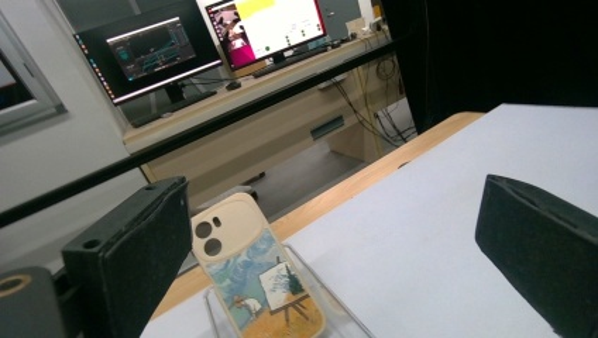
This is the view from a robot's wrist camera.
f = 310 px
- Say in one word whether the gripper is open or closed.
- Open
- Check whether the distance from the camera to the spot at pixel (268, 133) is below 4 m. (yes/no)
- Yes.
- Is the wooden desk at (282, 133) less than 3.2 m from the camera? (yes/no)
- Yes.
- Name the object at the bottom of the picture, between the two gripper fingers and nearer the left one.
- A phone in a painted case
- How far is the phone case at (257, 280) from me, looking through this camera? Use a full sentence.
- In camera coordinates, the phone case at (257, 280) has a depth of 0.3 m.
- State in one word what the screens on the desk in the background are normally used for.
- Displaying
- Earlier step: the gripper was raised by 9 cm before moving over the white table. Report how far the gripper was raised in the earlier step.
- The gripper was raised by 9 cm.
